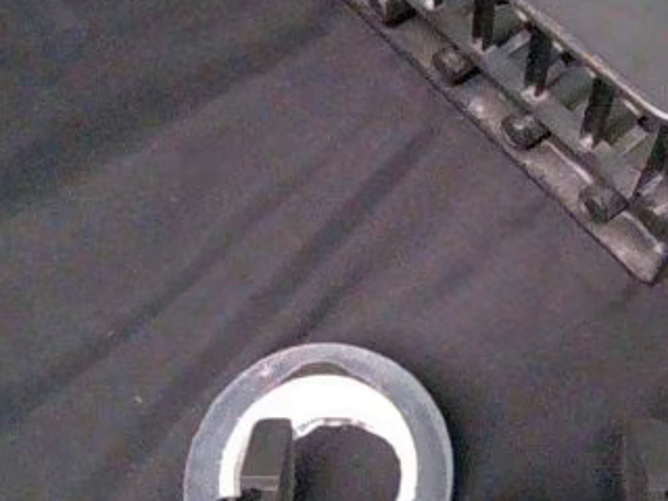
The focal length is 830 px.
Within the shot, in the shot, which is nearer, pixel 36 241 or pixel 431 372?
pixel 431 372

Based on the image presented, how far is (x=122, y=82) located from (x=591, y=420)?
0.18 metres

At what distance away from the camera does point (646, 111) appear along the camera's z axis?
146 millimetres

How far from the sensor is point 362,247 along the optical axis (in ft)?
0.78

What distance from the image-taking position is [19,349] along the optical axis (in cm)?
23.8

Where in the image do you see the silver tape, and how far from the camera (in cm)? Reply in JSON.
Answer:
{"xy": [320, 479], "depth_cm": 21.1}

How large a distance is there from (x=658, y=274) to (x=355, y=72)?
0.12 meters

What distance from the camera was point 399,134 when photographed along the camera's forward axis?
0.26m

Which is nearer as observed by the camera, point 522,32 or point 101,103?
point 522,32

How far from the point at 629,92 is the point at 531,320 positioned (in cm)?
8.9

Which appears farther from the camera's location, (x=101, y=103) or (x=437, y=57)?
(x=101, y=103)

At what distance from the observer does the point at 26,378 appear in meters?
0.23

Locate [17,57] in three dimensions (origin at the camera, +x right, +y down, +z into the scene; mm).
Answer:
(-107, -66, 289)

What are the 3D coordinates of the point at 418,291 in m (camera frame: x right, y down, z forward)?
(0.024, 0.011, 0.230)

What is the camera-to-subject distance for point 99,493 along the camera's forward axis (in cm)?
21.7

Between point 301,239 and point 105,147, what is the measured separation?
73mm

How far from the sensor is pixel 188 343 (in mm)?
232

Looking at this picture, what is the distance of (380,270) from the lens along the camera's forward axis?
0.23 metres
